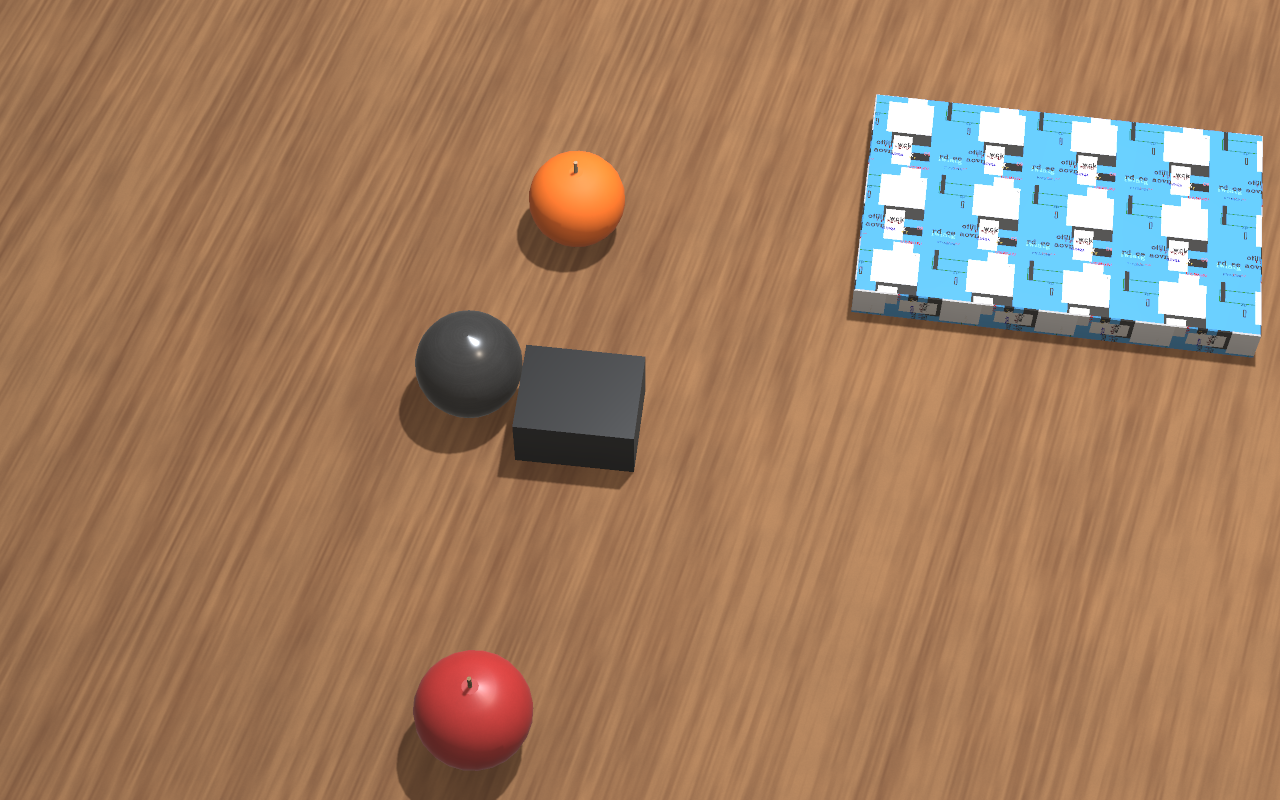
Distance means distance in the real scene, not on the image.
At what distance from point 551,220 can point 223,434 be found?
0.248m

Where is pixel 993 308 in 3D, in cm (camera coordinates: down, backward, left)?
(-5.8, -158.0, -22.4)

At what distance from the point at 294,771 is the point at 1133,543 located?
521mm

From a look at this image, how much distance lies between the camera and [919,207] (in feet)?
5.309

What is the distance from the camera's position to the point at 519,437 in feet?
5.000

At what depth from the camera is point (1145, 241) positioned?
1.604 m

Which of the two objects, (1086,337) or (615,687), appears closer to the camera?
(615,687)

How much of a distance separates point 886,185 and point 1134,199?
0.161 m

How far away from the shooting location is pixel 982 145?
64.76 inches

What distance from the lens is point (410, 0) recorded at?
174.6 centimetres

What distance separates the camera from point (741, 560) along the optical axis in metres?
1.511

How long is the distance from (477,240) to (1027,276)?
1.174 ft

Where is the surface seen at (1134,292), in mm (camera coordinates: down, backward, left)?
(-68, -1583, -314)

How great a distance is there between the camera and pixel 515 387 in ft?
5.049

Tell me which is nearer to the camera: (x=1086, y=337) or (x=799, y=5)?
(x=1086, y=337)

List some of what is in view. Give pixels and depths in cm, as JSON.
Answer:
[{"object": "ball", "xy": [468, 364], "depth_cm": 151.2}]

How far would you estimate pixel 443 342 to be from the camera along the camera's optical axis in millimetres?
1518

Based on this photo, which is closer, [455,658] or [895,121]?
[455,658]
